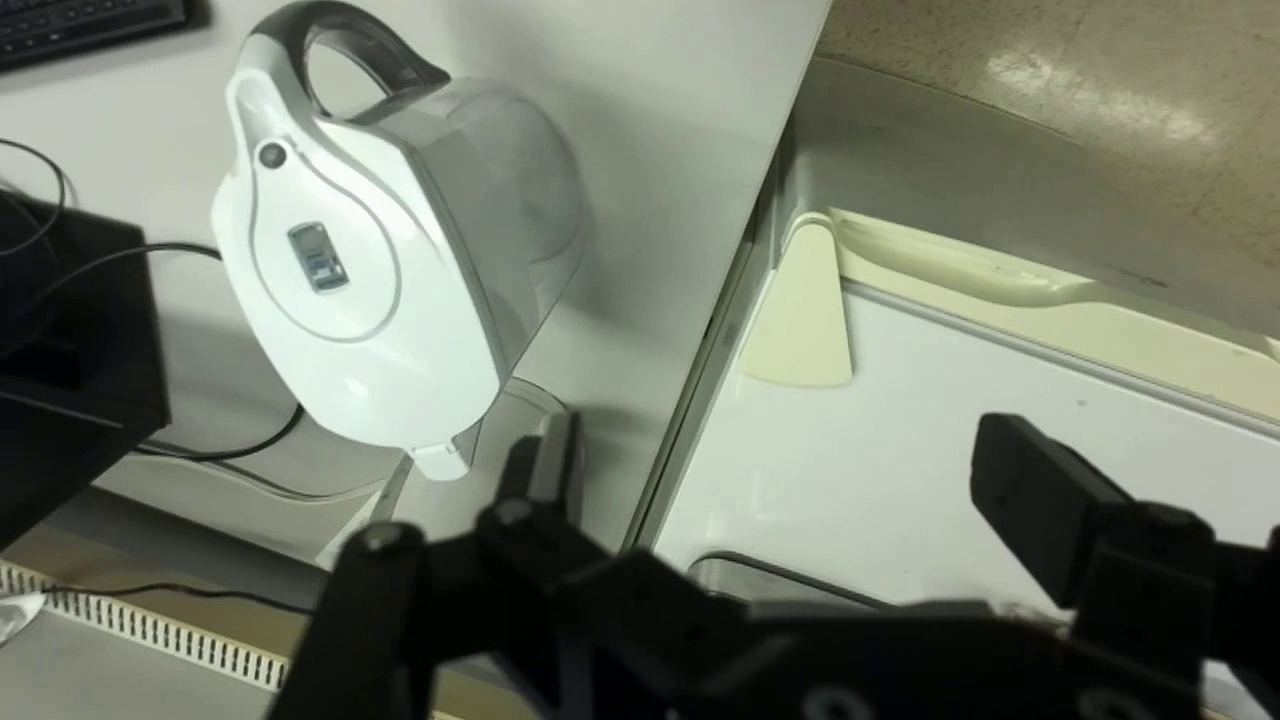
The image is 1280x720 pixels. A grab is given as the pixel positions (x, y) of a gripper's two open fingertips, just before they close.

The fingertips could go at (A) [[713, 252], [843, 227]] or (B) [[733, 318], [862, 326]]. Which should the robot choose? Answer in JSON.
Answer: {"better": "B", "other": "slips"}

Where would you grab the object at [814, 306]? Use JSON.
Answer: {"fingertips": [[732, 313], [862, 290]]}

